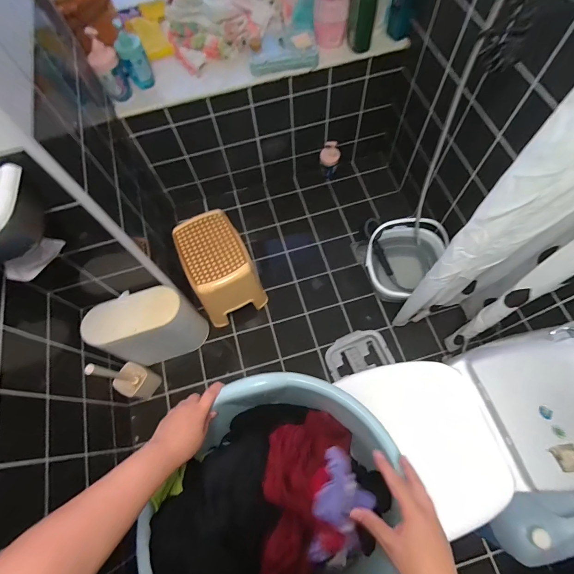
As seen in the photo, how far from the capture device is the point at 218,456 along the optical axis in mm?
546

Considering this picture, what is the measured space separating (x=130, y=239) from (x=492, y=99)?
1.045m

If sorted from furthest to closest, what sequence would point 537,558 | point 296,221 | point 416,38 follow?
point 296,221 > point 416,38 > point 537,558

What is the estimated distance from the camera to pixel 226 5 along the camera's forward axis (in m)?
1.136

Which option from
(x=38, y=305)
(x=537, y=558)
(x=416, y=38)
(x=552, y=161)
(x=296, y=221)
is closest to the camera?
(x=552, y=161)

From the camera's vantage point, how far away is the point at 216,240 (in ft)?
3.821

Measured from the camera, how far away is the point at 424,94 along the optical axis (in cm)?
112.4

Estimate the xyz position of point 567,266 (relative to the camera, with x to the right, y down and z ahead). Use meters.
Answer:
(0.584, -0.043, 0.677)

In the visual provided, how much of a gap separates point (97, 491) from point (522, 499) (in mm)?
985

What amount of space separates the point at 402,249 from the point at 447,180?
28.6cm

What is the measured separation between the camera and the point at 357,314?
5.462ft

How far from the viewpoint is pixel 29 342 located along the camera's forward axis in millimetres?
840

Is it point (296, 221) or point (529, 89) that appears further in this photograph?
point (296, 221)

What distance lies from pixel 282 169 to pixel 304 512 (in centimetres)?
136.4

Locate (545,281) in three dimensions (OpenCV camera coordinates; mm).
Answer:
(584, -13, 734)

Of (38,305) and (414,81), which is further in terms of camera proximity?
(414,81)

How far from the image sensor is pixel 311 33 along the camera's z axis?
1154mm

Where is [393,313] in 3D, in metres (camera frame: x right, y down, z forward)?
(0.435, 0.107, 1.327)

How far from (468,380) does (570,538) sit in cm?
39.6

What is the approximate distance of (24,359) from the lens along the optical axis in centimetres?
84.0

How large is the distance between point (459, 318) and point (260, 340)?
0.832 metres

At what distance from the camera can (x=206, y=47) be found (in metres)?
1.161

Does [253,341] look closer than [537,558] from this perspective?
No
